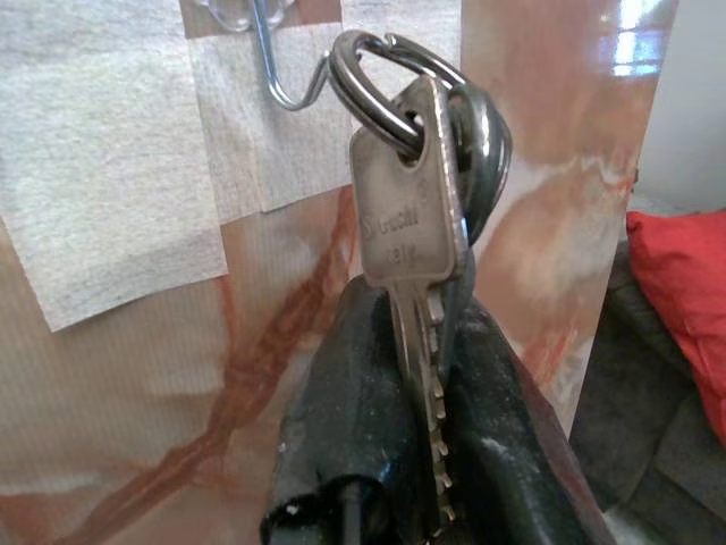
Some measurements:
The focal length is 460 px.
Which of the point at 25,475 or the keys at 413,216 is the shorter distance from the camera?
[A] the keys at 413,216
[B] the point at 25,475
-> A
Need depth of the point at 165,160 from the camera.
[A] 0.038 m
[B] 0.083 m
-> B
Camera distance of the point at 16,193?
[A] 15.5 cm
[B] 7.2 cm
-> B
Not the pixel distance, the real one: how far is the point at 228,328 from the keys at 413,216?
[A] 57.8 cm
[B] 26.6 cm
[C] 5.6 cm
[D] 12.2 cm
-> C
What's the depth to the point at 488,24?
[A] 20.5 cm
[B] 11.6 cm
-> B
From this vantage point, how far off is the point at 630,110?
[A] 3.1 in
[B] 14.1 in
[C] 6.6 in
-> C
